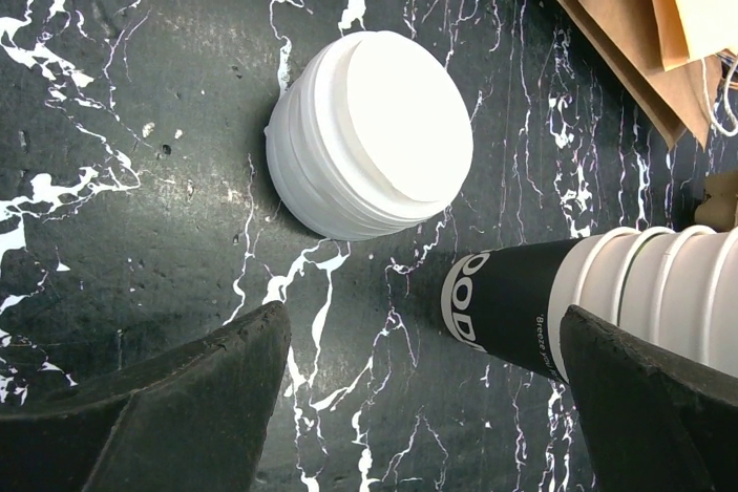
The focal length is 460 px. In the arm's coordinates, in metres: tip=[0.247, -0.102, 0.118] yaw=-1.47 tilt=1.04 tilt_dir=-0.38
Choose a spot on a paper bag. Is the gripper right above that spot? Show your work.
Paper bag: at (616, 21)
Spot straight below the gripper: (296, 289)
Error right in the picture ~ 0.232 m
Error up in the picture ~ 0.194 m
Picture right, in the arm's axes = (cos(yaw), sin(yaw)) = (cos(-1.47), sin(-1.47)) = (0.101, -0.995)
Picture up, in the arm's axes = (-sin(yaw), cos(yaw)) = (0.995, 0.101)
Move = error right * picture right + error up * picture up = 0.232 * (0.101, -0.995) + 0.194 * (0.995, 0.101) = (0.216, -0.211) m
Target = tip + move = (0.247, -0.102) + (0.216, -0.211) = (0.463, -0.313) m
Distance to move = sqrt(0.216**2 + (-0.211)**2) = 0.302 m
Lined up (within 0.02 m)? 0.302 >= 0.02, so no
